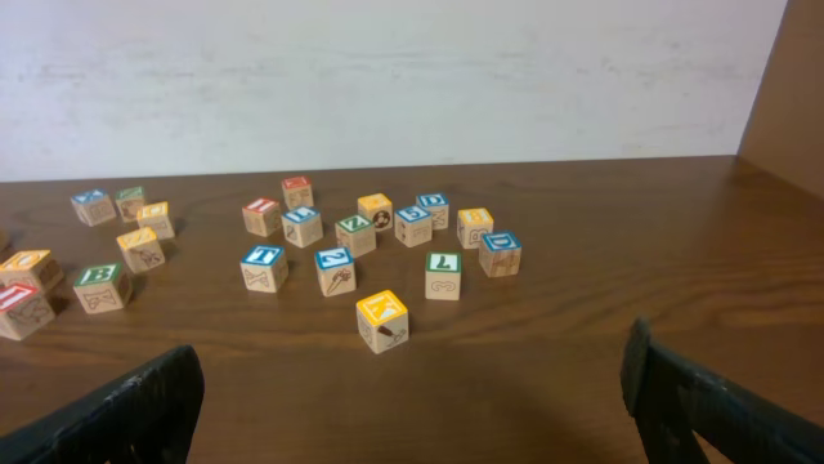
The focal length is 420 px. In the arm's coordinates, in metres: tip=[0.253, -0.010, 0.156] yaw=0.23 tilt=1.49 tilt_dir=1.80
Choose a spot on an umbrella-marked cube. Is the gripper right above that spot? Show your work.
Umbrella-marked cube: pixel (27, 313)
Spot straight below the gripper: below the picture
Gap right in the picture ≈ -0.310 m
Gap up in the picture ≈ 0.188 m
Picture right, in the arm's axes = (cos(yaw), sin(yaw)) = (cos(0.23), sin(0.23)) = (0.974, 0.228)
Picture up, in the arm's axes = (-sin(yaw), cos(yaw)) = (-0.228, 0.974)
Move = gap right × picture right + gap up × picture up = -0.310 × (0.974, 0.228) + 0.188 × (-0.228, 0.974) = (-0.345, 0.112) m
Goal = tip + move = (0.253, -0.010) + (-0.345, 0.112) = (-0.092, 0.102) m
Distance to move = √((-0.345)² + 0.112²) = 0.363 m
Lined up (within 0.02 m)? 0.363 ≥ 0.02, so no
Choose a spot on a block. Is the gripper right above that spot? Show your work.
Block: pixel (381, 309)
Spot straight below the gripper: below the picture
Gap right in the picture ≈ -0.025 m
Gap up in the picture ≈ 0.174 m
Picture right, in the arm's axes = (cos(yaw), sin(yaw)) = (cos(0.23), sin(0.23)) = (0.974, 0.228)
Picture up, in the arm's axes = (-sin(yaw), cos(yaw)) = (-0.228, 0.974)
Move = gap right × picture right + gap up × picture up = -0.025 × (0.974, 0.228) + 0.174 × (-0.228, 0.974) = (-0.064, 0.164) m
Goal = tip + move = (0.253, -0.010) + (-0.064, 0.164) = (0.189, 0.154) m
Distance to move = √((-0.064)² + 0.164²) = 0.176 m
Lined up (within 0.02 m)? 0.176 ≥ 0.02, so no
